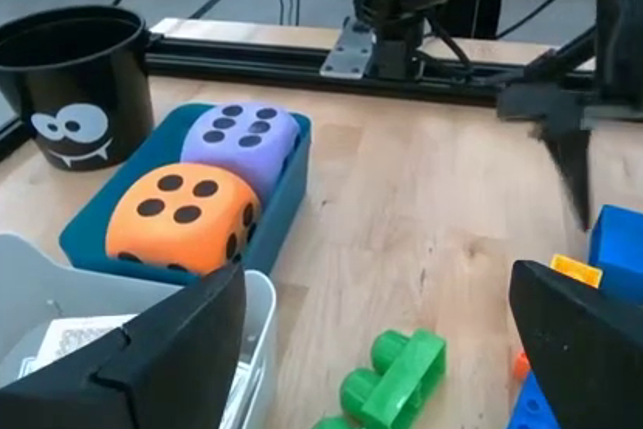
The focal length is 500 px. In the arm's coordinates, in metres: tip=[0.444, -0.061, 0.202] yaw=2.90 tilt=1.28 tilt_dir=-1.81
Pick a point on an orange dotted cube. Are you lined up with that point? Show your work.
Orange dotted cube: at (183, 219)
Where the gripper would land if lowered vertically: below the image
Error right in the image ≈ -0.099 m
Error up in the image ≈ 0.160 m
Image right, in the arm's axes = (cos(yaw), sin(yaw)) = (cos(2.90), sin(2.90)) = (-0.971, 0.239)
Image up, in the arm's axes = (-sin(yaw), cos(yaw)) = (-0.239, -0.971)
Move = error right × image right + error up × image up = -0.099 × (-0.971, 0.239) + 0.160 × (-0.239, -0.971) = (0.058, -0.179) m
Target = tip + move = (0.444, -0.061) + (0.058, -0.179) = (0.502, -0.240) m
Distance to move = √(0.058² + (-0.179)²) = 0.188 m
Lined up (within 0.02 m)? 0.188 ≥ 0.02, so no
